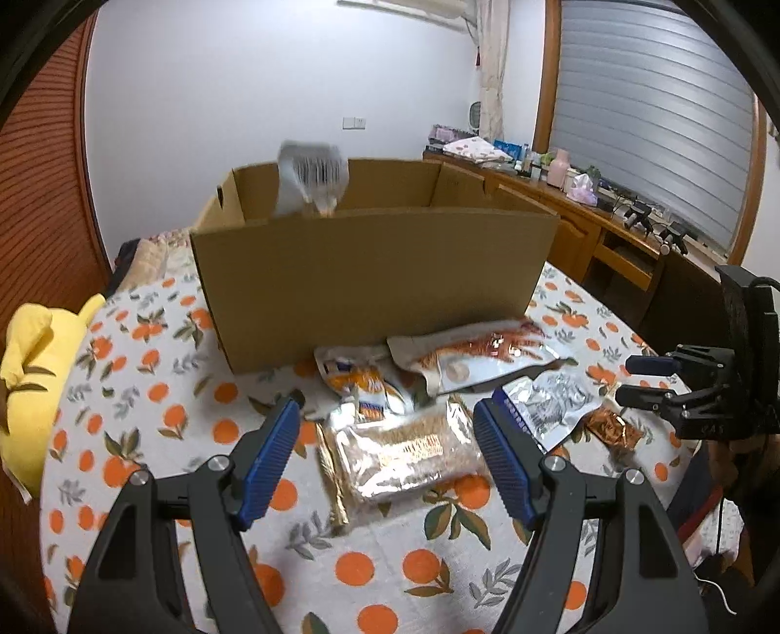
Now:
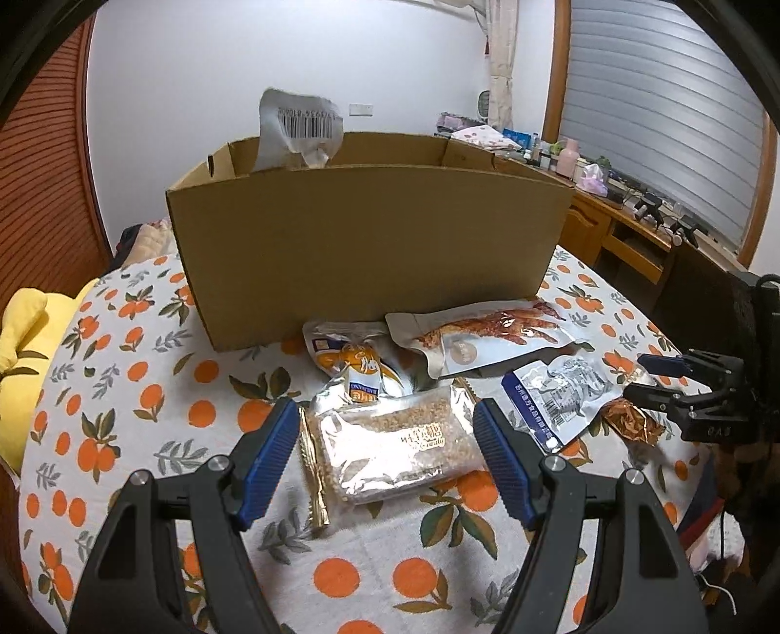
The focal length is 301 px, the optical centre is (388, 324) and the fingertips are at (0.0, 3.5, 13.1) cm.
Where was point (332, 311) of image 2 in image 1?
[339, 336]
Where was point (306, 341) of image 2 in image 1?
[318, 364]
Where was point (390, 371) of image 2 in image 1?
[394, 390]
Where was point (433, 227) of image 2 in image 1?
[429, 262]
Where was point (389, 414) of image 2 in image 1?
[394, 428]
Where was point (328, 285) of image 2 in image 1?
[336, 315]
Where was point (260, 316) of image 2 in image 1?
[275, 343]
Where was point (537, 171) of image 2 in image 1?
[528, 188]
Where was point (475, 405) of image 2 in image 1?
[471, 416]
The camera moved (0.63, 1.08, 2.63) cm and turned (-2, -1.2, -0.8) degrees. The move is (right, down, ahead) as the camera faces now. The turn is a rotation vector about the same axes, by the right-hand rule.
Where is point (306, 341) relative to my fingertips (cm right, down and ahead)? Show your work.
Same point in image 1: (318, 364)
Lens distortion: small
Corrected for the turn = (318, 364) rotated by (2, 1.2, 0.8) degrees = (324, 352)
Parallax in x = 324 − 306 = 18 px
Pixels from centre = 324 − 388 = -64 px
Depth = (focal length × move right − pixels from centre × move ahead) ÷ parallax = (301 × 0.63 − (-64) × 2.63) ÷ 18 = (189.63 − (-168.32)) ÷ 18 = 357.95 ÷ 18 = 19.9 cm
Right of the camera = (x − centre x) × depth ÷ focal length = (306 − 388) × 19.9 ÷ 301 = -5.4 cm
Down from the camera = (y − centre y) × depth ÷ focal length = (341 − 324) × 19.9 ÷ 301 = 1.1 cm
Offset = (right, down, depth) − fingertips = (-5.4, 1.1, 19.9) − (0.0, 3.5, 13.1) = (-5.4, -2.4, 6.8) cm
If I closed now, would that point be between the fingertips? no
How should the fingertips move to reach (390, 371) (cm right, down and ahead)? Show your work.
Same point in image 1: (394, 390)
Lens distortion: small
Corrected for the turn = (394, 390) rotated by (2, 1.2, 0.8) degrees = (399, 379)
Parallax in x = 399 − 390 = 9 px, too small to triangulate
Depth ≈ 19.7 cm
Right of the camera = (x − centre x) × depth ÷ focal length = (390 − 388) × 19.7 ÷ 301 = 0.1 cm
Down from the camera = (y − centre y) × depth ÷ focal length = (371 − 324) × 19.7 ÷ 301 = 3.1 cm
Offset = (right, down, depth) − fingertips = (0.1, 3.1, 19.7) − (0.0, 3.5, 13.1) = (0.1, -0.4, 6.6) cm
If I closed now, would that point be between the fingertips? no
